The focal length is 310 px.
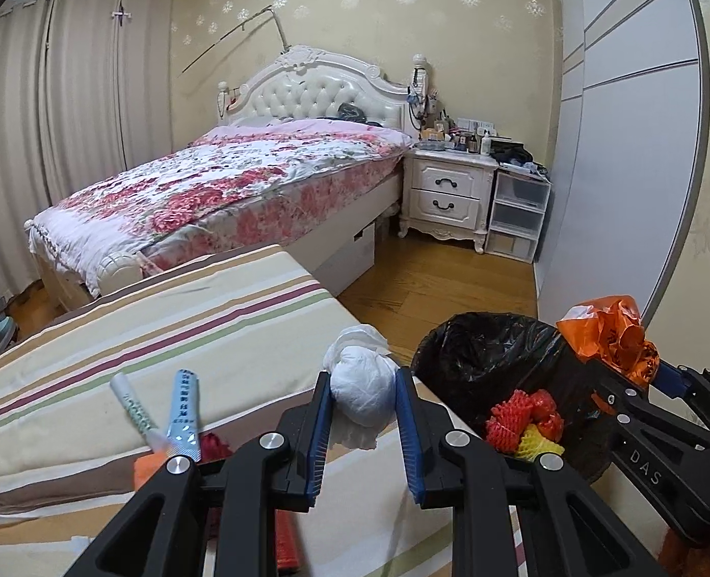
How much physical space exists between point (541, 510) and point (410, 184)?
6.045 ft

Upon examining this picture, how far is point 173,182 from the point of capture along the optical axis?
0.89 metres

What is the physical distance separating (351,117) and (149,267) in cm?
181.1

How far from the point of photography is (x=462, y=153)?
165.9 cm

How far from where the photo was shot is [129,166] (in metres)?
2.20

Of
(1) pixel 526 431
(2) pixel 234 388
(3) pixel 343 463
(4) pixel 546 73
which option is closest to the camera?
(3) pixel 343 463

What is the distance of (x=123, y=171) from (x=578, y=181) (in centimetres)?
329.1

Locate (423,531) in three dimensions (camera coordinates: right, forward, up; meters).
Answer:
(0.038, 0.135, -0.138)

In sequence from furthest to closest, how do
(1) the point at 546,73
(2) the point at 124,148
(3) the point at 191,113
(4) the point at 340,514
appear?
(3) the point at 191,113
(2) the point at 124,148
(1) the point at 546,73
(4) the point at 340,514

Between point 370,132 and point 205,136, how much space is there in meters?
1.48

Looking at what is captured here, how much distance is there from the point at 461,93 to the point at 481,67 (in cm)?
24.4

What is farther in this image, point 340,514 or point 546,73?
point 546,73

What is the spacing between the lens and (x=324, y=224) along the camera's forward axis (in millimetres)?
1129

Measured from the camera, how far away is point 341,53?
1.85 meters

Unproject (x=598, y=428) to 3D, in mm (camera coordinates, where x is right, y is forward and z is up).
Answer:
(296, 265, -166)

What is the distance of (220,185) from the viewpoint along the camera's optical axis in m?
0.76

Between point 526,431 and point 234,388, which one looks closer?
point 234,388

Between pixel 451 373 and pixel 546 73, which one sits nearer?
pixel 451 373

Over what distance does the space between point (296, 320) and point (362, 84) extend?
2.15 meters

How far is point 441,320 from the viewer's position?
128.0 cm

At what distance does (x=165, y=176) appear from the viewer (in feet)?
3.39

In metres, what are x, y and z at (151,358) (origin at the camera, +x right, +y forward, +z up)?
(-0.198, 0.251, -0.065)

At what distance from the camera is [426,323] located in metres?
1.27
